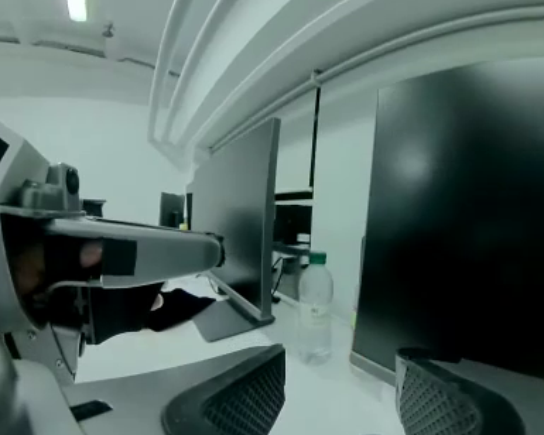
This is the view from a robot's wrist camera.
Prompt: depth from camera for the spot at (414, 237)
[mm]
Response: roughly 150 millimeters

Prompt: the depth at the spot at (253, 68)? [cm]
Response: roughly 122 centimeters

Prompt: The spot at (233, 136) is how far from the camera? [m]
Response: roughly 1.83 meters

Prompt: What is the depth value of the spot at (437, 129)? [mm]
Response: roughly 139 millimeters

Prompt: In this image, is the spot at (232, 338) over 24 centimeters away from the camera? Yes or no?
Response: yes

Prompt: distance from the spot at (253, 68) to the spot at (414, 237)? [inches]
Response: roughly 56 inches

